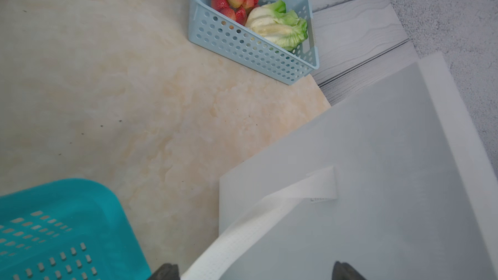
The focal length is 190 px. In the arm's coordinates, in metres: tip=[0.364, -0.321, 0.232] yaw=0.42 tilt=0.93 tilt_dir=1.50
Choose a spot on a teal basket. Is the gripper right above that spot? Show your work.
Teal basket: pixel (61, 260)
Spot straight below the gripper: (171, 240)
Gap right in the picture ~ -0.111 m
Gap up in the picture ~ -0.014 m
Picture right, in the arm's axes = (cos(yaw), sin(yaw)) = (cos(0.42), sin(0.42)) = (0.913, 0.408)
Picture up, in the arm's axes = (-sin(yaw), cos(yaw)) = (-0.408, 0.913)
Move = gap right * picture right + gap up * picture up = -0.111 * (0.913, 0.408) + (-0.014) * (-0.408, 0.913) = (-0.096, -0.058) m
Goal = tip + move = (0.364, -0.321) + (-0.096, -0.058) = (0.268, -0.379) m
Distance to move = sqrt((-0.096)**2 + (-0.058)**2) = 0.112 m
Lined up (within 0.02 m)? 0.112 >= 0.02, so no
